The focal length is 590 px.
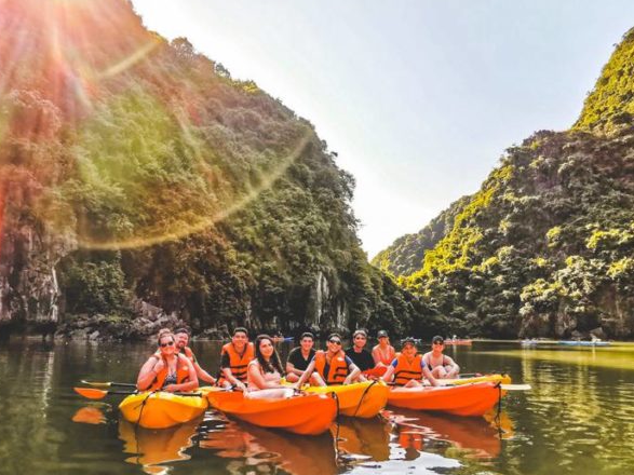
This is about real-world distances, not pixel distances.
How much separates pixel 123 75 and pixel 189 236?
1985cm

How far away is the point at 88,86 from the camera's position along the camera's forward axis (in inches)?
1753

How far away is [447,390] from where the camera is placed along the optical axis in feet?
30.4

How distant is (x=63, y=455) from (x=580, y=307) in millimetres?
54988

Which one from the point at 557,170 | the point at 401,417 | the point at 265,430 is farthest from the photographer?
the point at 557,170

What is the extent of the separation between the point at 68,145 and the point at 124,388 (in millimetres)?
30819

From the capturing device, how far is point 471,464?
6.21m

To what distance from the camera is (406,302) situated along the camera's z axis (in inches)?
2252

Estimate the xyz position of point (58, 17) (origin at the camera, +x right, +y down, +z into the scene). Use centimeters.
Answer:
(-2145, -1819, 4957)

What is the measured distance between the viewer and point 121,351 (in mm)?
25692

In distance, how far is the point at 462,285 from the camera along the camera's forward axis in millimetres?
66153

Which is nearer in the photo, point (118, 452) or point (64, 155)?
point (118, 452)

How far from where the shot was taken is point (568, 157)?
69127mm

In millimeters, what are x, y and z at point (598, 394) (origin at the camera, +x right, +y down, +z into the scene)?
(6053, 3384, 12568)

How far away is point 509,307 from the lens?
61064 mm

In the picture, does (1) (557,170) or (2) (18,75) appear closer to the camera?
(2) (18,75)

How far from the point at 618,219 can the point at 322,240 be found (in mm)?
31480

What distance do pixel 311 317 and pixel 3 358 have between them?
1116 inches

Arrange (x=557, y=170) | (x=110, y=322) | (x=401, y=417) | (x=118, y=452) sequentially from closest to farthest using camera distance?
(x=118, y=452) → (x=401, y=417) → (x=110, y=322) → (x=557, y=170)

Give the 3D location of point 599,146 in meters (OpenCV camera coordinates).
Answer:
(32.16, -10.32, 67.82)

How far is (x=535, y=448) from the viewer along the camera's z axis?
7.07m

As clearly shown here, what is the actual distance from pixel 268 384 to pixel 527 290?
183ft
